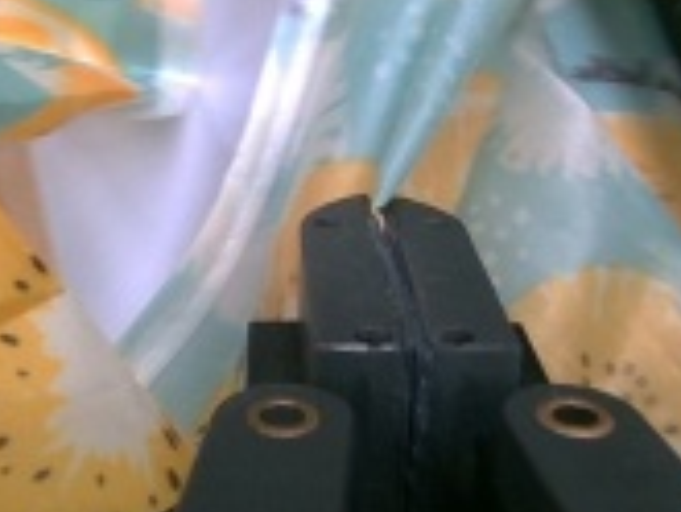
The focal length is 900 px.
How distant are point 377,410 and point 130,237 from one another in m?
0.089

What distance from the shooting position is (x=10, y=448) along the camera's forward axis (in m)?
0.078

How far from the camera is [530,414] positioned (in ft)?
0.241

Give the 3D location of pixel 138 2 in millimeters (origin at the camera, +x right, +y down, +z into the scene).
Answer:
(-37, -46, 160)

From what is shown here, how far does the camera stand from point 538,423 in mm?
73

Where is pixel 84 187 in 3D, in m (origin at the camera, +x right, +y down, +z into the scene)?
(-0.046, -0.012, 0.158)

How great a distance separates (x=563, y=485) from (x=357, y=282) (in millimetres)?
31

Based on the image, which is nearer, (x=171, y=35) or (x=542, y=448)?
(x=542, y=448)

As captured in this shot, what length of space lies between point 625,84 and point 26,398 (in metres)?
0.122

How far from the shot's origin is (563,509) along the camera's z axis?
63 mm

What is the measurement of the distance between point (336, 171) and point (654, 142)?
2.77 inches

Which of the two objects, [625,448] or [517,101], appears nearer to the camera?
[625,448]

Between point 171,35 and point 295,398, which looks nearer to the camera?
point 295,398

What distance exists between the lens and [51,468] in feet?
0.258

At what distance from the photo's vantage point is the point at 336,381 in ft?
0.260

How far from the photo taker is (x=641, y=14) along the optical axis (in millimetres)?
163

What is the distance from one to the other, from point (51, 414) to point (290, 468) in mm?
26

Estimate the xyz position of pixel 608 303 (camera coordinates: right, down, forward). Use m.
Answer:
(0.039, 0.007, 0.132)

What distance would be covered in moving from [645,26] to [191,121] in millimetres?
84

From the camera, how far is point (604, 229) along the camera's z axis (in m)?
0.137

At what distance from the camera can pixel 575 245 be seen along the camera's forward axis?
0.135 metres
